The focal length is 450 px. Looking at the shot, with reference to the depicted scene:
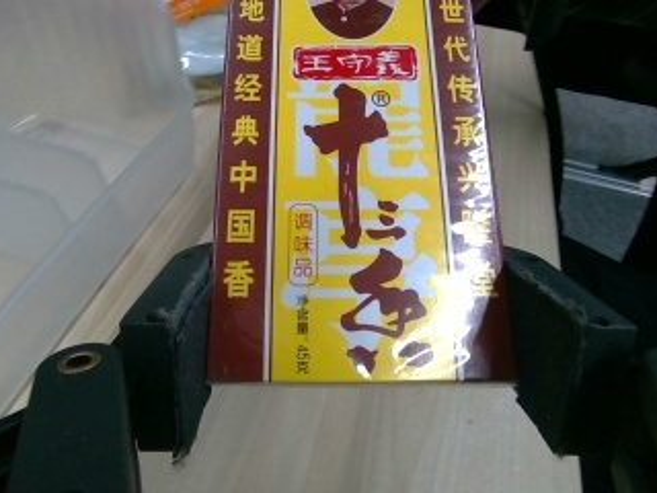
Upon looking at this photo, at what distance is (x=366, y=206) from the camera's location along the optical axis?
9.1 cm

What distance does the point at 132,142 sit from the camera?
0.965ft

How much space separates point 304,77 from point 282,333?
0.06 meters

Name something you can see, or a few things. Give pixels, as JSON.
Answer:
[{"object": "clear plastic tub", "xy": [3, 185]}]

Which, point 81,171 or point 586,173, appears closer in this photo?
point 81,171

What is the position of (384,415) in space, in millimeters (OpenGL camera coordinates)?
(24, -73, -192)

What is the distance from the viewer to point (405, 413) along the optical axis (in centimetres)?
19.3

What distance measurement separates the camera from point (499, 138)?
1.092 ft

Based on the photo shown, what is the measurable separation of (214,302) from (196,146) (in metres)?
0.24

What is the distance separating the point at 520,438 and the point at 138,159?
21.1 cm

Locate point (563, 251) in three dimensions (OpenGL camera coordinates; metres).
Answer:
(0.189, -0.004, -0.363)

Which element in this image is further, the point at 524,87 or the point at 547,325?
the point at 524,87

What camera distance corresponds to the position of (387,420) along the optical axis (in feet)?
0.62

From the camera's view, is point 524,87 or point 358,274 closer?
point 358,274

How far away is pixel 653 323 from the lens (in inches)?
12.84

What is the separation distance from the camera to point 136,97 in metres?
0.27

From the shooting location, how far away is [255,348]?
8.2 centimetres

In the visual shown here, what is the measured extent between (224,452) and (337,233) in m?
0.13
